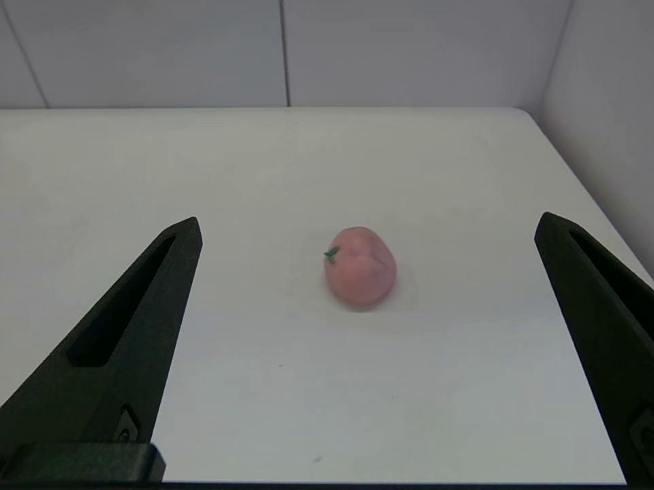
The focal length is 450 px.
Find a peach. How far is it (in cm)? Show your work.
Pixel: (361, 265)
Endpoints: (335, 237), (382, 301)
Span in pixels = sqrt((382 - 335)^2 + (301 - 237)^2) = 79 px
Physical span ≈ 8.3 cm
Depth = focal length * physical span / span in pixels = 450 * 8.3 / 79 = 47.3 cm
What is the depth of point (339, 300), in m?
0.471
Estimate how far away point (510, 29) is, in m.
0.706
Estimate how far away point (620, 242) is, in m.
0.538
